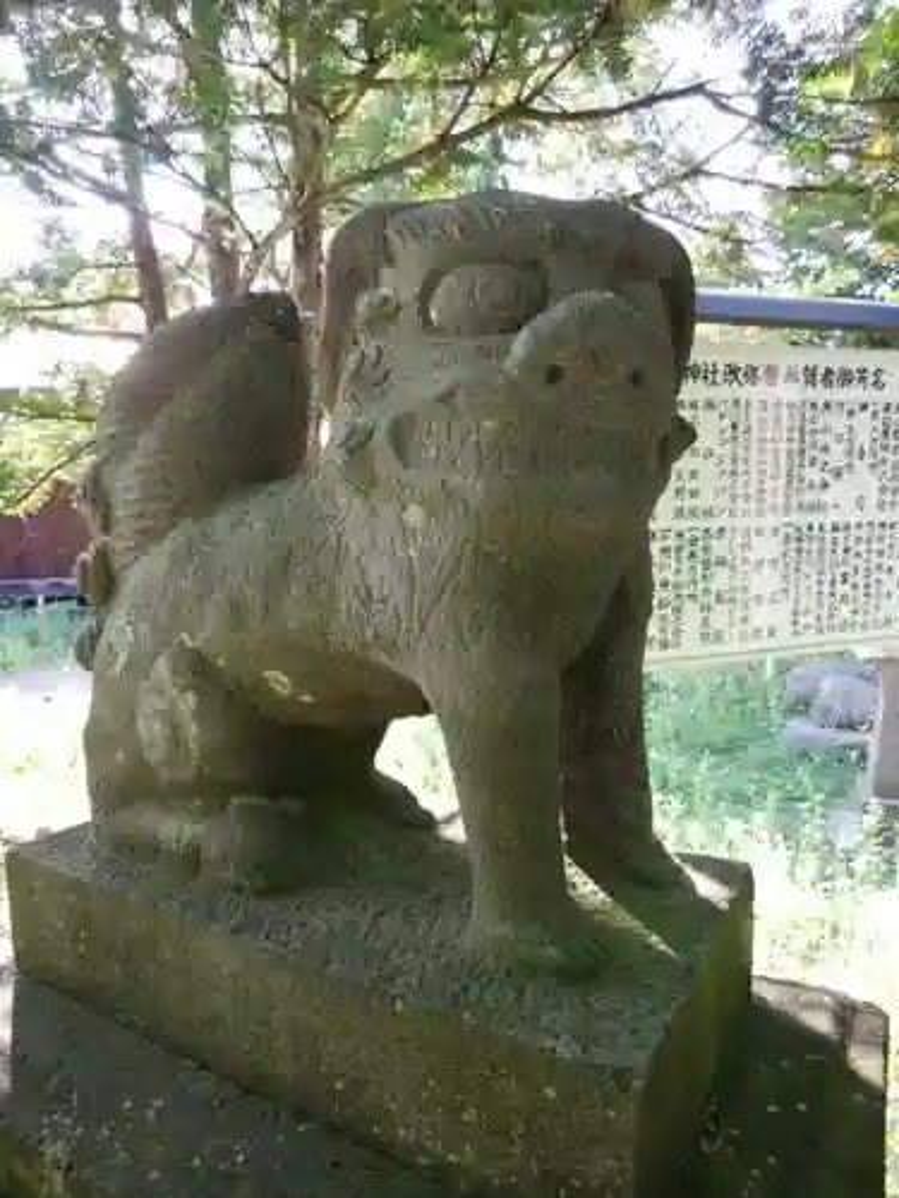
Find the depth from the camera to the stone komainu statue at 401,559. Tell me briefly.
Depth: 4.8 feet.
